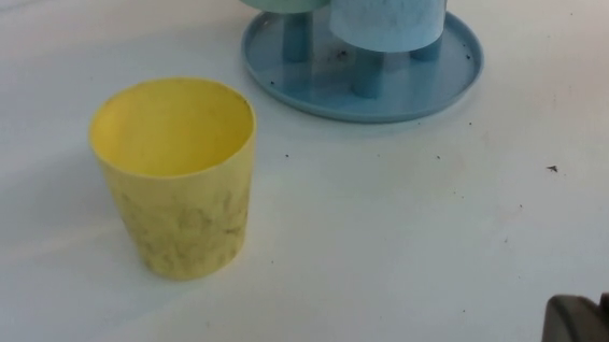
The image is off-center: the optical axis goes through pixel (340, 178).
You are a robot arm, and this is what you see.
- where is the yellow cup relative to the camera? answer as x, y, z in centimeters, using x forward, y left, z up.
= (33.8, 8.8, 2.1)
